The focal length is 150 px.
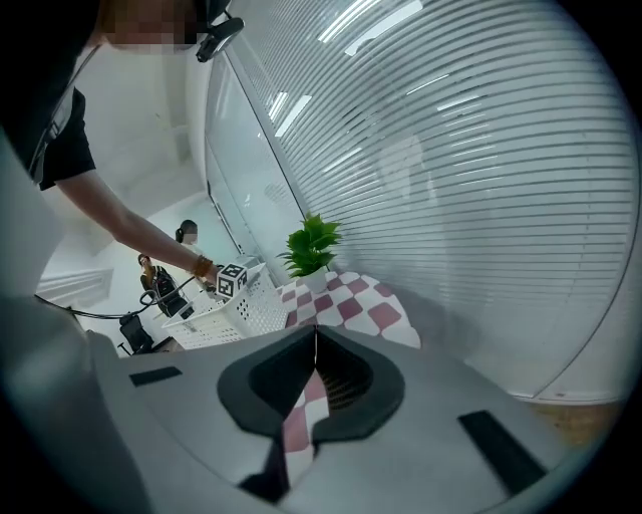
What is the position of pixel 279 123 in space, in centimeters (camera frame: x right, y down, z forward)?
(-16.4, -54.9, 51.6)

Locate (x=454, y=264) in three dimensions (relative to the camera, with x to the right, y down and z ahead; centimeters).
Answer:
(38.5, 3.1, 34.1)

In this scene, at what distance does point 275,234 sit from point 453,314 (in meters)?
1.11

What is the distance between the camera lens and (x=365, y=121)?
0.32 meters

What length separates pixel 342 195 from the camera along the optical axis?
1.686 ft

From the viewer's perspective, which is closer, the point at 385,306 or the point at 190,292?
the point at 385,306

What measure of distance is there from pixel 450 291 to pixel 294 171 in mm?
747

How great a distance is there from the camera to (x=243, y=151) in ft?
2.69

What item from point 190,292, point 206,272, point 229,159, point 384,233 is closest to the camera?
point 206,272

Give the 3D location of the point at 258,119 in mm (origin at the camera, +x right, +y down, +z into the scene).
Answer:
(-290, -649, 565)

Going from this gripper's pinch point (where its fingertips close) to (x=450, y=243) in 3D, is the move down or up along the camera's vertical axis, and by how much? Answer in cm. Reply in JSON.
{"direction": "up", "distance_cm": 8.0}

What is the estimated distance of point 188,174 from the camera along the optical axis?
2.48 metres

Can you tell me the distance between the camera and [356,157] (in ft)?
1.31

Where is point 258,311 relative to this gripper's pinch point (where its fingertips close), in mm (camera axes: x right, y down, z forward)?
(-156, 106, 278)

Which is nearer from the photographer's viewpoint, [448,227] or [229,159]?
[448,227]

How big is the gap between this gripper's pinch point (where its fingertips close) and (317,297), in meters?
0.52

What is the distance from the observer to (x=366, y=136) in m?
0.34

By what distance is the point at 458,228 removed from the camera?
295 millimetres

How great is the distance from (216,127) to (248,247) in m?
1.48

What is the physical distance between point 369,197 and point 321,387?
528 mm

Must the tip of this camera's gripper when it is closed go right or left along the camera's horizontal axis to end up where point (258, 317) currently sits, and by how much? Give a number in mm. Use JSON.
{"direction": "left", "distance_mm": 154}

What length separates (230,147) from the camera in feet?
3.05

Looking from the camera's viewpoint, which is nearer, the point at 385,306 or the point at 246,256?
the point at 385,306

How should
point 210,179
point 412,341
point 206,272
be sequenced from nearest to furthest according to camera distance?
point 412,341
point 206,272
point 210,179

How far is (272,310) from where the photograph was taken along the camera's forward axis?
0.45 m

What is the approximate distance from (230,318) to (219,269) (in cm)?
18.8

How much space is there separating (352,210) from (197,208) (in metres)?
3.55
